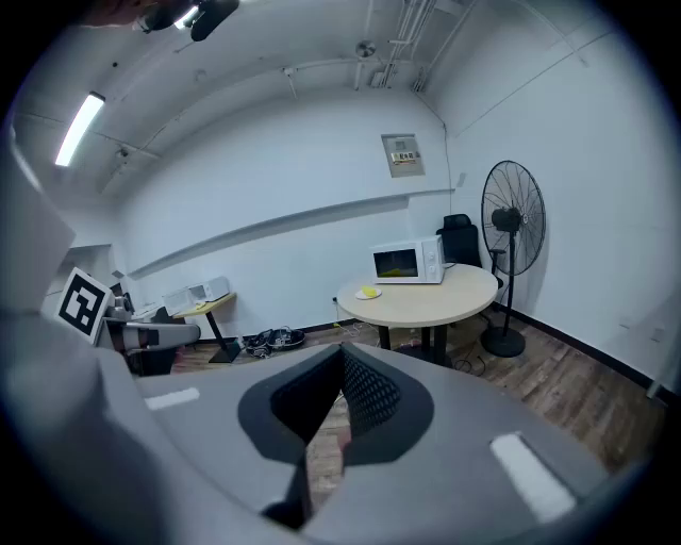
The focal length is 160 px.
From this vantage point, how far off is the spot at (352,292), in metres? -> 1.028 metres
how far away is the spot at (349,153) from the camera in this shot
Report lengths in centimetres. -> 154.0 centimetres
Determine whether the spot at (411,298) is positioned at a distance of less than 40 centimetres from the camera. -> no
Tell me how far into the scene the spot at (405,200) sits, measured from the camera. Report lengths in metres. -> 1.779 metres
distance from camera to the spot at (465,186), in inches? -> 58.4 inches
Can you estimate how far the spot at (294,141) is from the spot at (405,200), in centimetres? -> 147.3 centimetres
